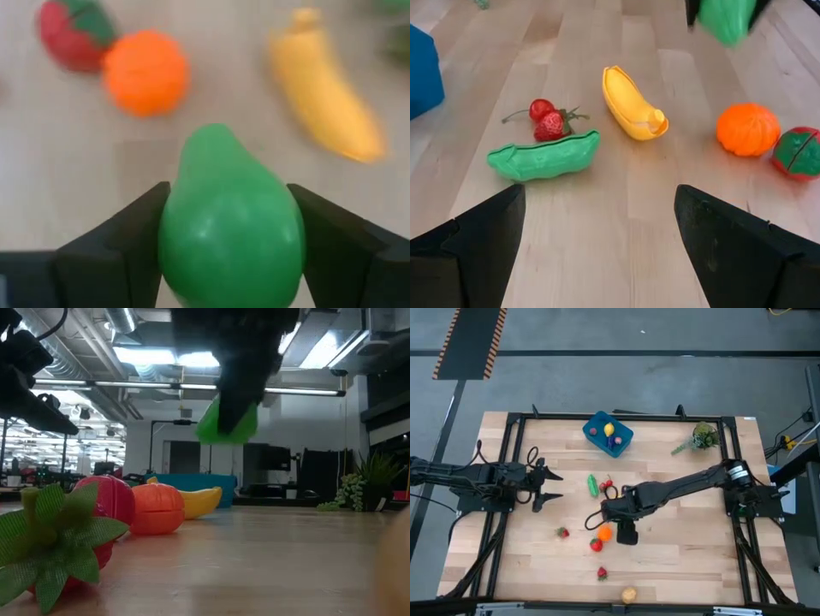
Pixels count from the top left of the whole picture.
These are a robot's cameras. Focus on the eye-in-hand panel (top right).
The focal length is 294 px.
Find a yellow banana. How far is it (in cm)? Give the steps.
Location: (633, 104)
Endpoints: (615, 119), (641, 94)
Apparent size = √((641 - 615)² + (119 - 94)²) = 36 px
Physical size ≈ 3.3 cm
Distance from the camera = focal length × physical size / apparent size = 294 × 3.3 / 36 = 26.9 cm
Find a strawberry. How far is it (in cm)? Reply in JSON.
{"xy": [546, 121], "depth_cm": 26.1}
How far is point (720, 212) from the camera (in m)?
0.082
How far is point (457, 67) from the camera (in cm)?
36.0
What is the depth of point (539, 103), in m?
0.282
